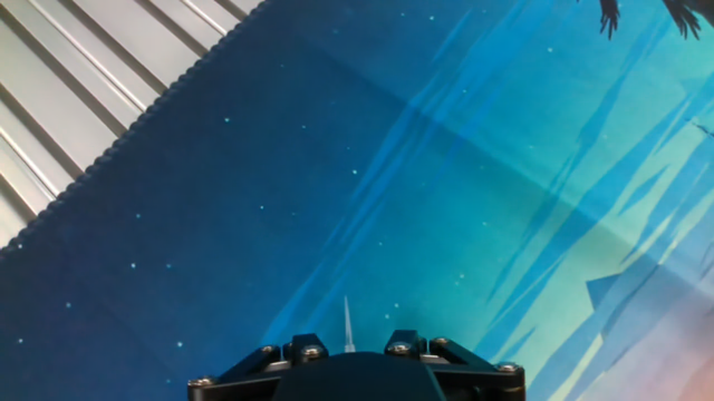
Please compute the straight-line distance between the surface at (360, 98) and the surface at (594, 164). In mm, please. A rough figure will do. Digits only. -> 155
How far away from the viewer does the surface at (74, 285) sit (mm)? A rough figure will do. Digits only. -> 309
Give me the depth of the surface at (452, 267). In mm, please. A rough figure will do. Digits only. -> 298
